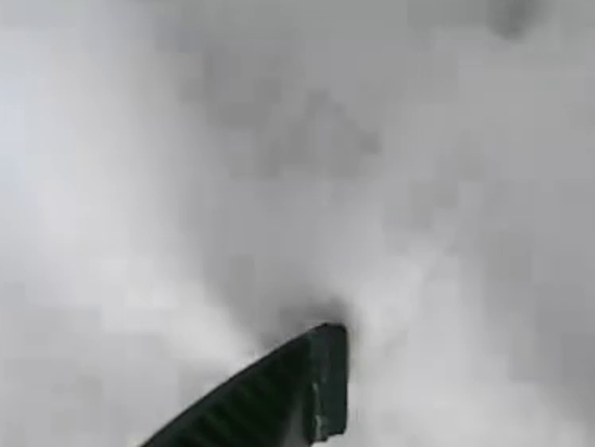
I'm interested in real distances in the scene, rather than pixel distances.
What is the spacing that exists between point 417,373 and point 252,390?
0.04m

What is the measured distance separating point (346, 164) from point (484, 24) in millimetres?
31

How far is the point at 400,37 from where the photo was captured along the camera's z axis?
0.11m

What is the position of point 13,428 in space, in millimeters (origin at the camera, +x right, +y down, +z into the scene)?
(-55, 40, 150)

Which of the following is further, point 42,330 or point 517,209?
point 42,330

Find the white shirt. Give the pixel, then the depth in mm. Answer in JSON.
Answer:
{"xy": [509, 167], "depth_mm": 114}

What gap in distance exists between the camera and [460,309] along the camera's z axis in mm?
127

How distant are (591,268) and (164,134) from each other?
2.97 inches

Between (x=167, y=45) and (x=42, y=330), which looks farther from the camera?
(x=42, y=330)

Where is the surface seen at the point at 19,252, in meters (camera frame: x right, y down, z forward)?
(-0.048, 0.005, 0.134)

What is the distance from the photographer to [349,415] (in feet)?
0.46

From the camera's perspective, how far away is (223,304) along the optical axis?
133 mm

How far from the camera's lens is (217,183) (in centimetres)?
12.3

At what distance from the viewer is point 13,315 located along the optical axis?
0.455 ft

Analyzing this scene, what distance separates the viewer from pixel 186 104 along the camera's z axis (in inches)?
4.63

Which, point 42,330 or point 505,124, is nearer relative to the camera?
point 505,124

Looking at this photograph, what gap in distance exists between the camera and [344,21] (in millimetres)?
108
